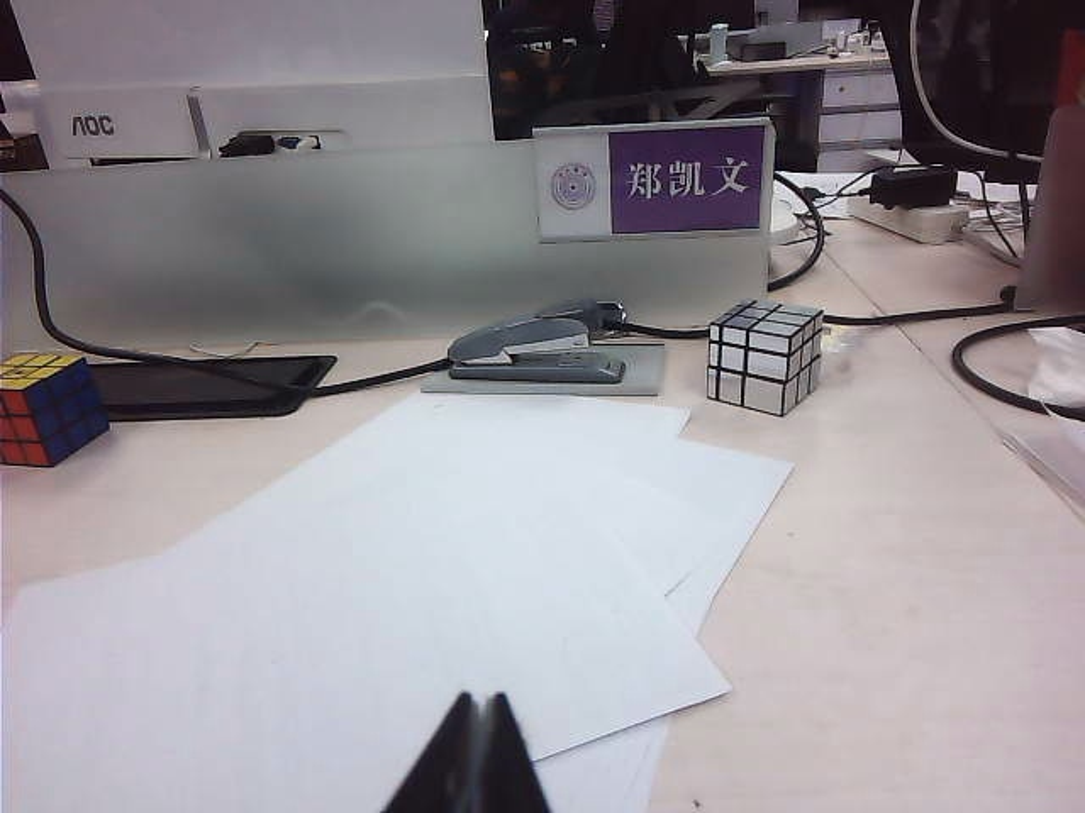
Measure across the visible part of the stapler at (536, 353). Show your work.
Actual size ≈ 5.4 cm
Opposite edges: (536, 312), (536, 381)
Size in pixels = 381 - 312 = 69 px
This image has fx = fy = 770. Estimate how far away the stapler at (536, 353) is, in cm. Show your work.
Depth = focal length * actual size / size in pixels = 770 * 5.4 / 69 = 60.3 cm
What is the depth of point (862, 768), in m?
0.274
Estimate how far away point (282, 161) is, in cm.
64.5
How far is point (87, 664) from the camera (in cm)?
34.8
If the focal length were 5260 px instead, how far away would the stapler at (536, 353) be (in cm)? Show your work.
Depth = focal length * actual size / size in pixels = 5260 * 5.4 / 69 = 411.7 cm
